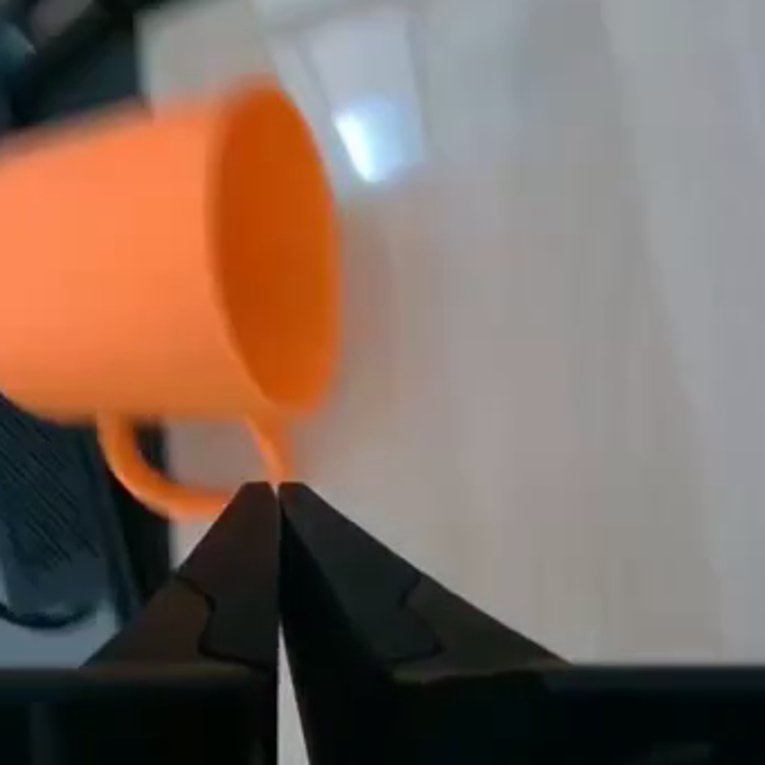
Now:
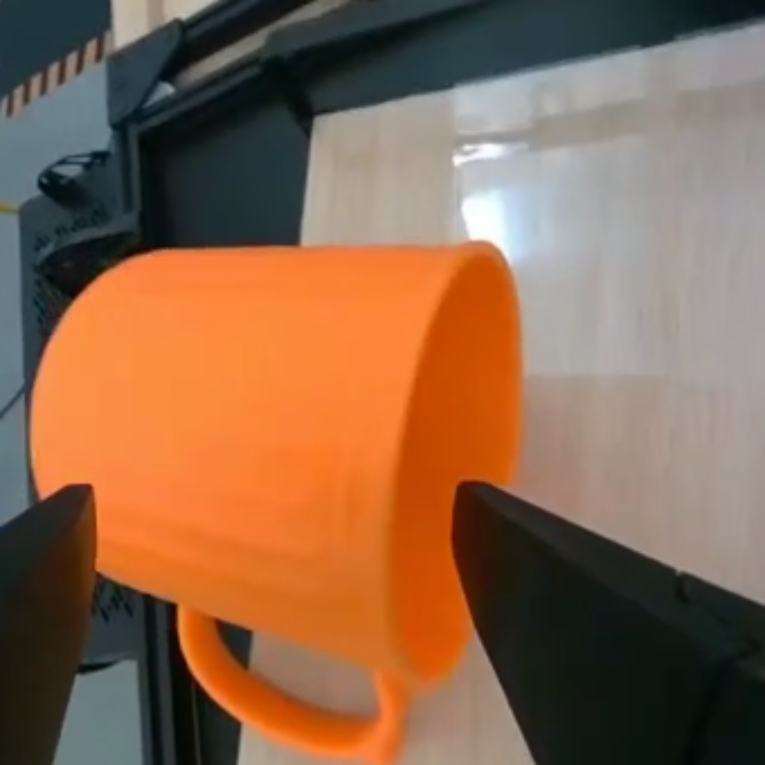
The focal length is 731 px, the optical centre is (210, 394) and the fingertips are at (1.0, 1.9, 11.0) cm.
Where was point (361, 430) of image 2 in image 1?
[188, 242]
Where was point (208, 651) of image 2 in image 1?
[136, 470]
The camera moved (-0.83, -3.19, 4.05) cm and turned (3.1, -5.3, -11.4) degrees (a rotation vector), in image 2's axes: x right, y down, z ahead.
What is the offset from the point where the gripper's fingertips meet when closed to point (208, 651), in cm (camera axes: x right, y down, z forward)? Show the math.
Match in image 1: (136, 470)
Lens distortion: small
Without the rotation = (136, 470) rotated by (-3.1, 5.3, 11.4) degrees = (186, 500)
Parallax in y = 500 - 651 = -151 px
Pixels from centre = 500 - 394 = 106 px
Depth = (focal length * move down - pixels from centre * move ahead) / parallax = (731 * (-3.19) - 106 * 4.05) / (-151) = (-2331.89 - 429.3) / (-151) = -2761.19 / (-151) = 18.3 cm
Right of the camera = (x - centre x) * depth / focal length = (208 - 210) * 18.3 / 731 = -0.1 cm
Down from the camera = (y - centre y) * depth / focal length = (651 - 394) * 18.3 / 731 = 6.4 cm
From the fingertips = (right, down, depth) - fingertips = (-0.1, 6.4, 18.3) - (1.0, 1.9, 11.0) = (-1.1, 4.5, 7.3) cm
Between the fingers? no
